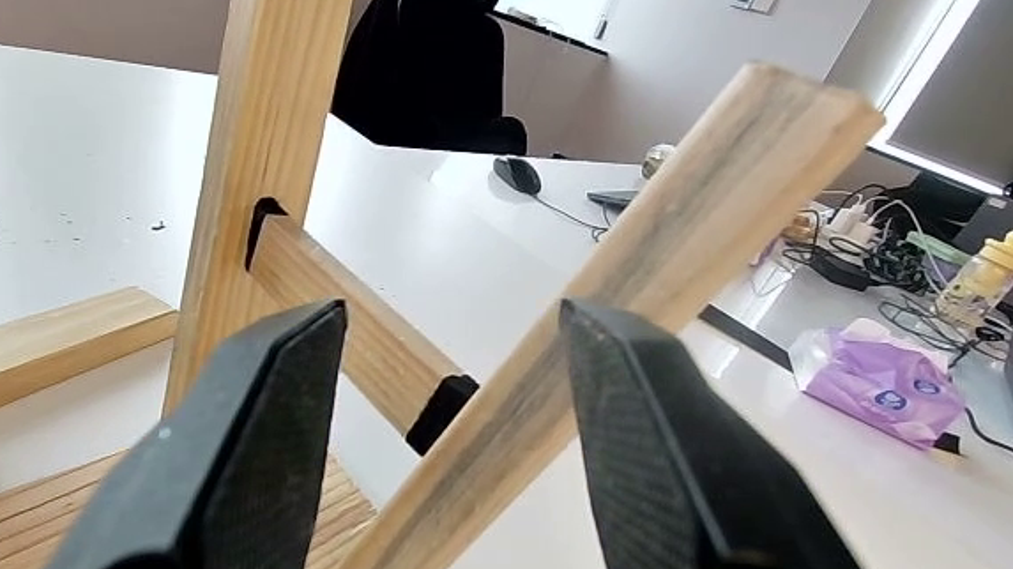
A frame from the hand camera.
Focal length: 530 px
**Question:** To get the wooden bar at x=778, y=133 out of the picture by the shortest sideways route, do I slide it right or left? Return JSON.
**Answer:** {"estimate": "right"}

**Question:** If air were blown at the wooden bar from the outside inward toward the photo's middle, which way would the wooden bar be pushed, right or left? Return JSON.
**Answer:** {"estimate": "left"}

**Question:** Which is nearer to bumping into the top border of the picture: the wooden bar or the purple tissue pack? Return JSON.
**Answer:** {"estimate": "the wooden bar"}

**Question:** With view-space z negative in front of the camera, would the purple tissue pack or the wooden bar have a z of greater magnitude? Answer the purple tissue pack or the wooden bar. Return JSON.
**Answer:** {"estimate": "the purple tissue pack"}

